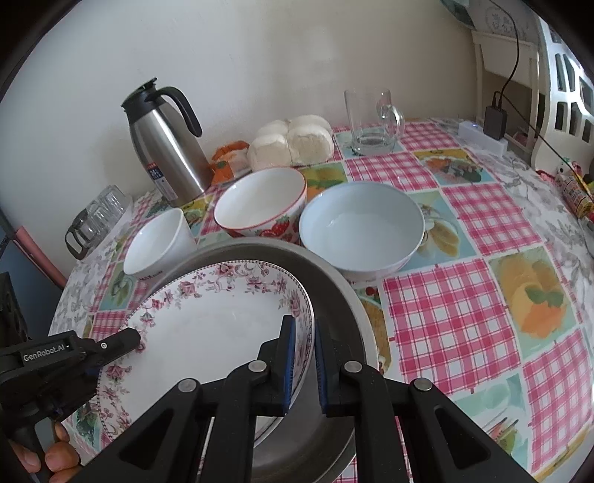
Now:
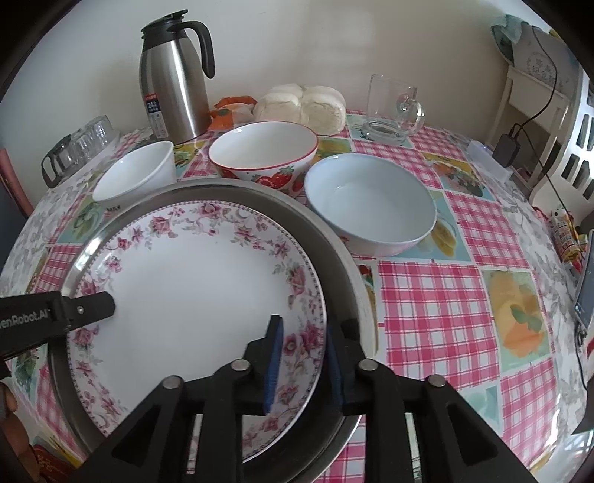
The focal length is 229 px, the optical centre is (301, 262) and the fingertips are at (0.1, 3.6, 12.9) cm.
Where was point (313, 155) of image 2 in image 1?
[305, 195]
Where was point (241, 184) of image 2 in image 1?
[247, 241]
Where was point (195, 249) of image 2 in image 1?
[217, 304]
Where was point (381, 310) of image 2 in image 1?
[390, 325]
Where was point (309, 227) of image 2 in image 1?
[309, 265]
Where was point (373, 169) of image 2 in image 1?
[359, 194]
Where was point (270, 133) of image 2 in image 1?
[263, 185]
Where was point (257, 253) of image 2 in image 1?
[265, 296]
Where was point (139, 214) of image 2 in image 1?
[169, 280]
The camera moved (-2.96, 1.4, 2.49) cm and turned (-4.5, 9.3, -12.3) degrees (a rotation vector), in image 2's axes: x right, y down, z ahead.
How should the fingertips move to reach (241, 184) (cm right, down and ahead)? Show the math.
Same point in image 1: (247, 241)
Lens distortion: small
Corrected for the turn = (247, 241) rotated by (4.5, -9.3, 12.3) degrees = (213, 205)
Disparity in x = 213 − 241 = -28 px
Pixels from centre = 213 − 301 = -88 px
Depth = (focal length × move right − pixels from centre × move ahead) / disparity = (229 × (-2.96) − (-88) × 2.49) / (-28) = (-677.84 − (-219.12)) / (-28) = -458.72 / (-28) = 16.4 cm
Right of the camera ≈ -4.5 cm
Down from the camera ≈ -5.9 cm
Offset = (right, down, depth) − fingertips = (-4.5, -5.9, 16.4) − (0.1, 3.6, 12.9) = (-4.6, -9.5, 3.5) cm
Between the fingers? no
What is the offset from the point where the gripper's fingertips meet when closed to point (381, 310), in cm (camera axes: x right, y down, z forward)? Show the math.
Same point in image 1: (390, 325)
Lens distortion: small
Corrected for the turn = (390, 325) rotated by (4.5, -9.3, 12.3) degrees = (336, 316)
Disparity in x = 336 − 381 = -45 px
Pixels from centre = 336 − 301 = 35 px
Depth = (focal length × move right − pixels from centre × move ahead) / disparity = (229 × (-2.96) − 35 × 2.49) / (-45) = (-677.84 − 87.15) / (-45) = -764.99 / (-45) = 17.0 cm
Right of the camera ≈ 6.3 cm
Down from the camera ≈ 3.8 cm
Offset = (right, down, depth) − fingertips = (6.3, 3.8, 17.0) − (0.1, 3.6, 12.9) = (6.2, 0.2, 4.1) cm
Between the fingers? no
